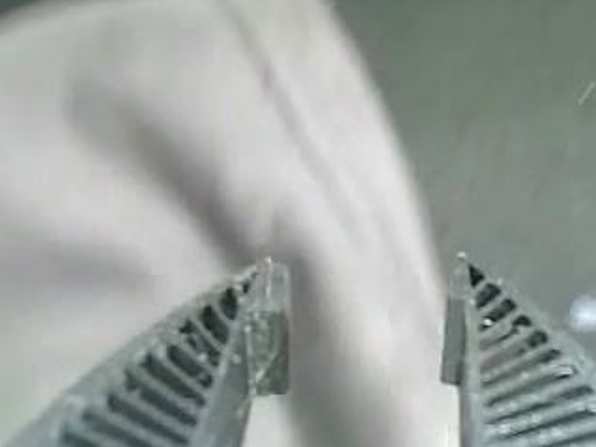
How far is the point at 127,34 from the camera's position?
0.19 m

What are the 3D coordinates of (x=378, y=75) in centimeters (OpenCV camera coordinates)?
(1.9, -3.5, 19.7)

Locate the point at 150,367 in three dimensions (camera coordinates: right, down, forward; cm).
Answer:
(-1.8, 1.7, 10.4)

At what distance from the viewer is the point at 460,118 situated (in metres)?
0.20

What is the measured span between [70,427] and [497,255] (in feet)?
0.40

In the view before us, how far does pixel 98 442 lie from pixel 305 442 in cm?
6.5

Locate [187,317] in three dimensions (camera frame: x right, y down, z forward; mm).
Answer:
(-14, 12, 111)

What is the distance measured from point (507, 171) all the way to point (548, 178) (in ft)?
0.03

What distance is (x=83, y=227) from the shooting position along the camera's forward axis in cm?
15.4

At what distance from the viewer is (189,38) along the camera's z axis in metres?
0.19

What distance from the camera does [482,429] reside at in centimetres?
9.2

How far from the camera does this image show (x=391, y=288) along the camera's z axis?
16.1 centimetres

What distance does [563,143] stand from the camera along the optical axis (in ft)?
0.67

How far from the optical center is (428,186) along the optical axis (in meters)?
0.19

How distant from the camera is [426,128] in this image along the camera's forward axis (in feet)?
0.64
